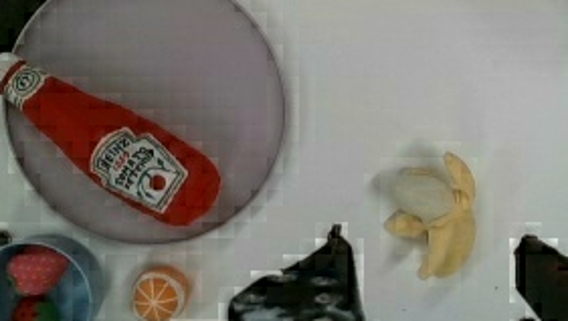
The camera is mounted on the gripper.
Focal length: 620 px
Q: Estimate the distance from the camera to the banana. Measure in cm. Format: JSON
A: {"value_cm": 56.3}
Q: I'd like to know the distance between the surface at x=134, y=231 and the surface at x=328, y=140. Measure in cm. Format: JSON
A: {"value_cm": 19.7}
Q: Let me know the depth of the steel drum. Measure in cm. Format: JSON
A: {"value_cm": null}
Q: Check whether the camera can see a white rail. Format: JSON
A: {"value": false}
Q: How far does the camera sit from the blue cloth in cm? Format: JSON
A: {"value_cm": null}
